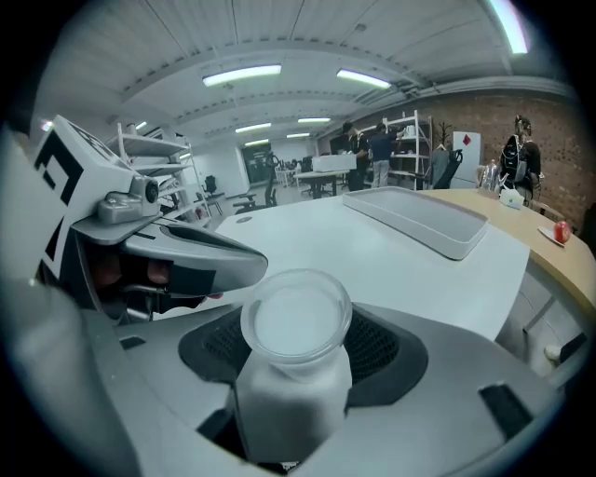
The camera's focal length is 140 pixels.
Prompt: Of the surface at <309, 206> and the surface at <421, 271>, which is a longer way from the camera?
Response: surface at <309, 206>

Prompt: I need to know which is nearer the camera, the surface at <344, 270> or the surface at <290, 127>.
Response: surface at <344, 270>

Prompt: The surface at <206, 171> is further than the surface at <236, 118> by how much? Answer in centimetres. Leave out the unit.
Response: 194.9

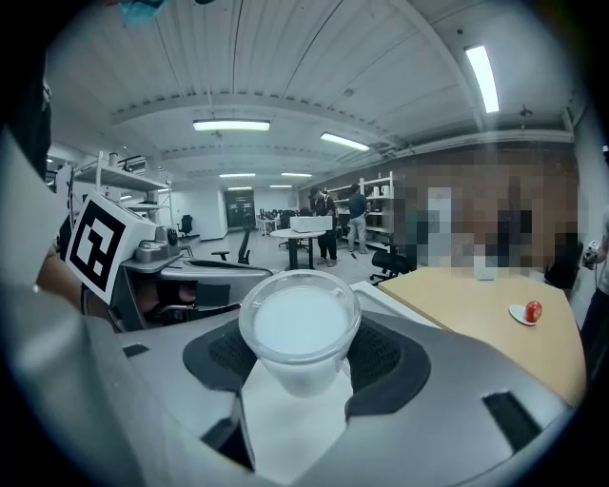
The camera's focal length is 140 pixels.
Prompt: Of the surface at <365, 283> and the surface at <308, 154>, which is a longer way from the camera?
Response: surface at <308, 154>

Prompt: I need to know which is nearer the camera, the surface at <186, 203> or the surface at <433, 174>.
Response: surface at <433, 174>

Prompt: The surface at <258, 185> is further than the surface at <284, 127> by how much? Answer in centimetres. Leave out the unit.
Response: 322.8

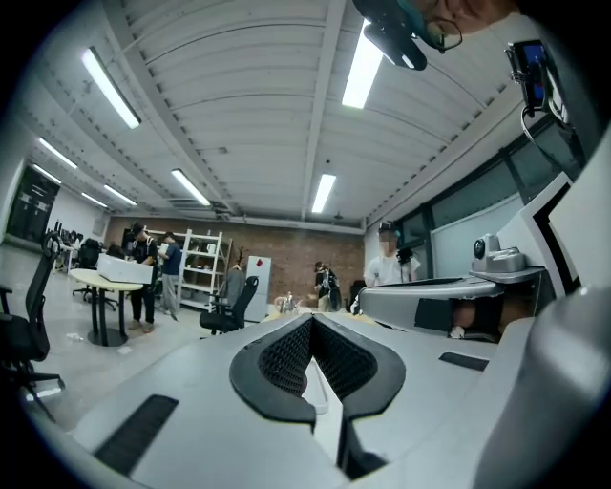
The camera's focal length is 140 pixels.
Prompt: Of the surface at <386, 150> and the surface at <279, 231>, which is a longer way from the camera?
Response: surface at <279, 231>

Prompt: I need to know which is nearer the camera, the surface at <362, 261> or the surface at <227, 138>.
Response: surface at <227, 138>

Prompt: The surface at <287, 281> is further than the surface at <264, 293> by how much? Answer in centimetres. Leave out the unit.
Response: 67.8

